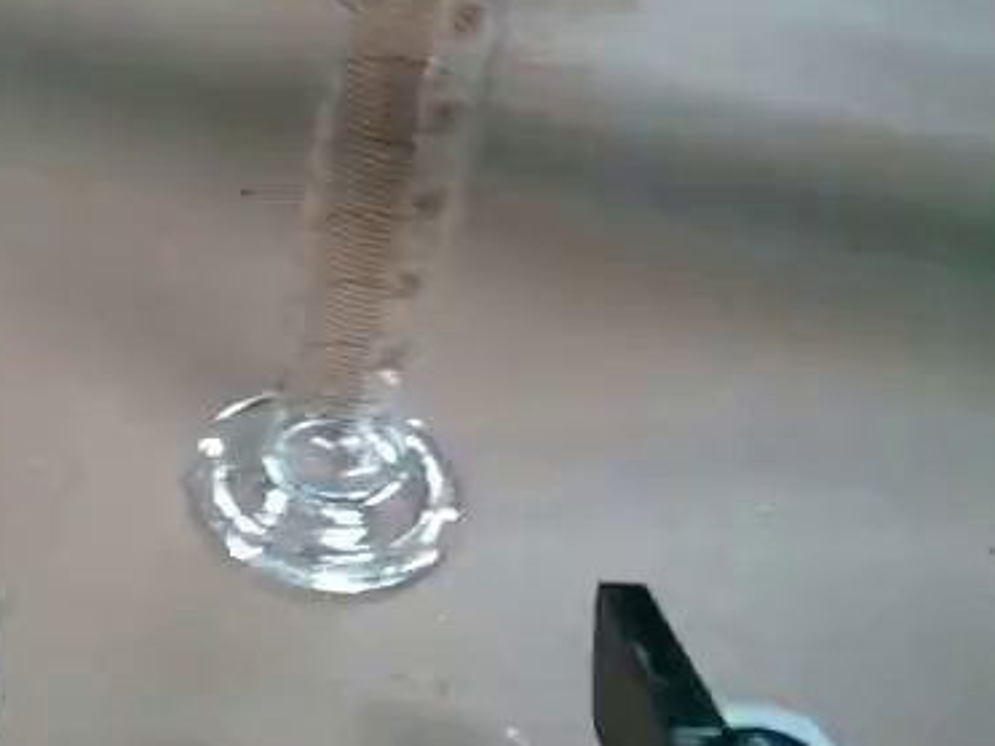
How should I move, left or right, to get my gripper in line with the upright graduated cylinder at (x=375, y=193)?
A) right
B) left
A) right
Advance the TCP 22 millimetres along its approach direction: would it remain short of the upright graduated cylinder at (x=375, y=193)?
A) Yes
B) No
A) Yes
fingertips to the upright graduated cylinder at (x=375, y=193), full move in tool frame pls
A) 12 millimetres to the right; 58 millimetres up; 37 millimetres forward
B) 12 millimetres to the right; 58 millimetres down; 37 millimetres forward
A) 12 millimetres to the right; 58 millimetres up; 37 millimetres forward
